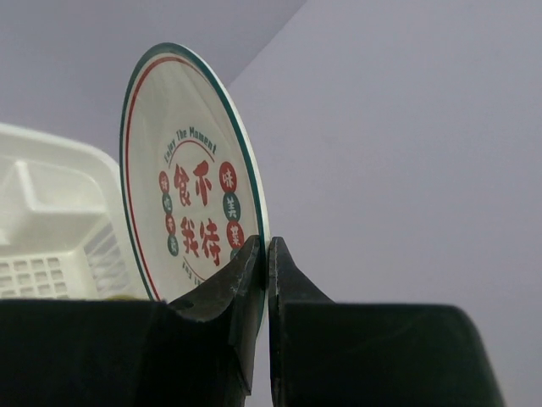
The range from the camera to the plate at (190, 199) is 19.0 centimeters.
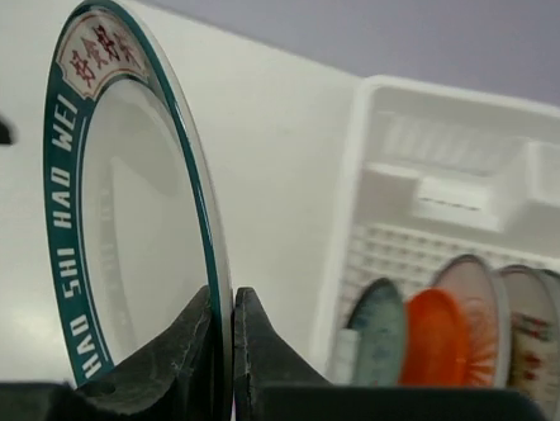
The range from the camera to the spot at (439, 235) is 61.6 centimeters.
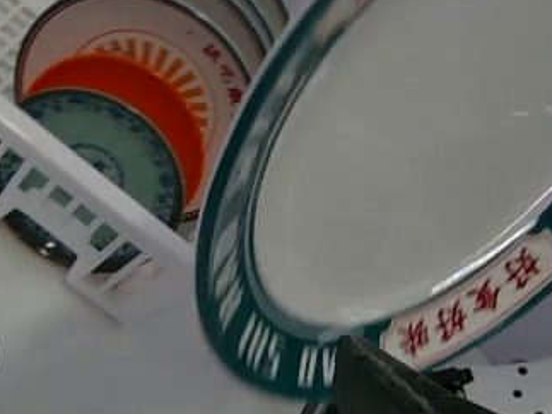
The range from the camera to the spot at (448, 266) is 26.5 centimeters.
